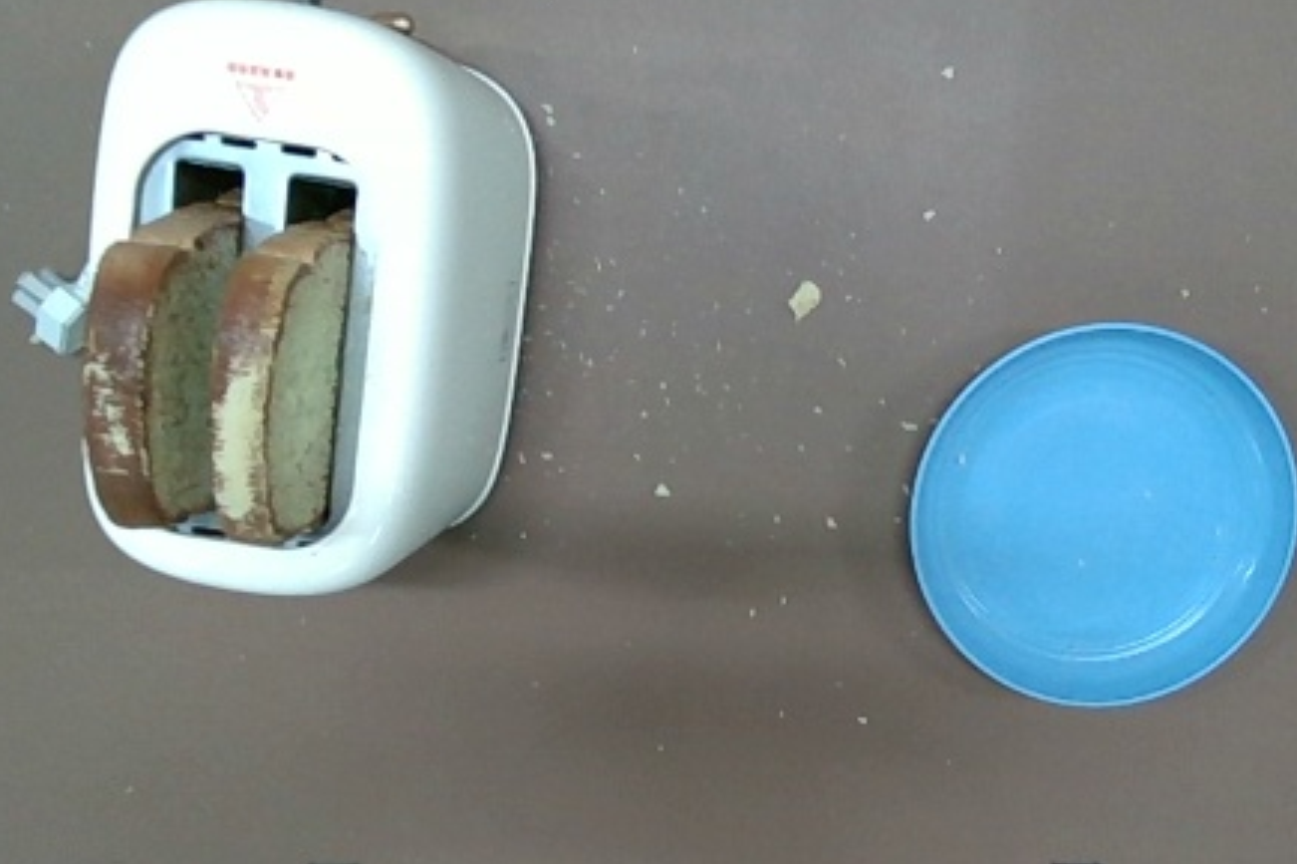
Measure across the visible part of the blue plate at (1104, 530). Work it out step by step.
Physical size ≈ 19.6 cm
Edges: (1104, 327), (1104, 704)
Apparent size = 704 − 327 = 377 px
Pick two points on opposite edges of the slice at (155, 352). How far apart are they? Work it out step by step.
Physical size ≈ 10.5 cm
Edges: (136, 523), (171, 214)
Apparent size = √((171 − 136)² + (523 − 214)²) = 311 px
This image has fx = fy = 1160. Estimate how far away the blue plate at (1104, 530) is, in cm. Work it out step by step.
Depth = focal length × physical size ÷ apparent size = 1160 × 19.6 ÷ 377 = 60.3 cm
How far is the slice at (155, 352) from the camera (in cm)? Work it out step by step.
Depth = focal length × physical size ÷ apparent size = 1160 × 10.5 ÷ 311 = 39.2 cm
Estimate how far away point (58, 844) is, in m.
0.629
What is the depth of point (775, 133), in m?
0.573
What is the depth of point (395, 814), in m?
0.629
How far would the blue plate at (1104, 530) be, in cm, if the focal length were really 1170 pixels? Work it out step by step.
Depth = focal length × physical size ÷ apparent size = 1170 × 19.6 ÷ 377 = 60.8 cm
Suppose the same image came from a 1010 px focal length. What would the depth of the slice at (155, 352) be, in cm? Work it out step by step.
Depth = focal length × physical size ÷ apparent size = 1010 × 10.5 ÷ 311 = 34.1 cm
